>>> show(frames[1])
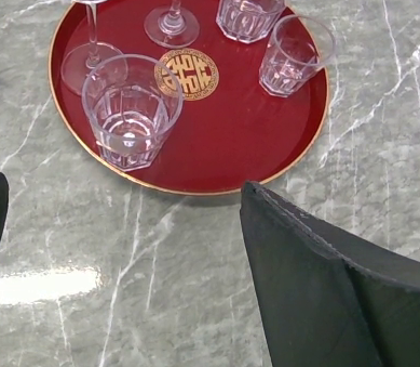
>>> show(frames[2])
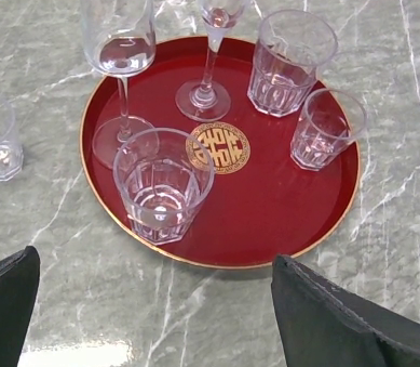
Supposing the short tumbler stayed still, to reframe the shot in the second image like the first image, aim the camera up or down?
down

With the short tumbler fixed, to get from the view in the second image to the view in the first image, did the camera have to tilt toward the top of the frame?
no

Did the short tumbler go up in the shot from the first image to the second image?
no

